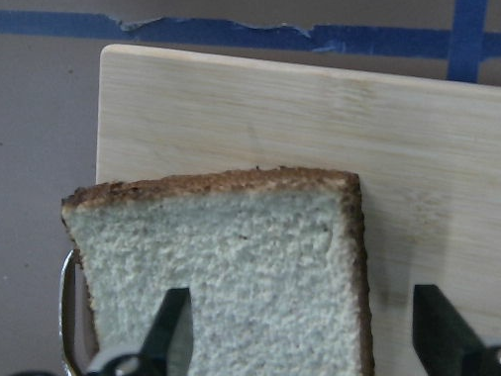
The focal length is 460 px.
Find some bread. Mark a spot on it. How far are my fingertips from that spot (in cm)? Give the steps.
Where the fingertips would meet: pixel (300, 304), depth ≈ 16.0 cm
Bread: pixel (265, 247), depth ≈ 15.5 cm
Ahead = object depth - fingertip depth = 15.5 - 16.0 = -0.5 cm
Right of the fingertips ≈ -1.2 cm
Down from the fingertips ≈ -2.1 cm
Straight-line distance = sqrt(ahead^2 + right^2 + down^2) = sqrt((-0.5)^2 + (-1.2)^2 + (-2.1)^2) = 2.5 cm
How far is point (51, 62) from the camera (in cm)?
19.6
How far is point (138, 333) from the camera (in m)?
0.171
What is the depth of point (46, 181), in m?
0.208
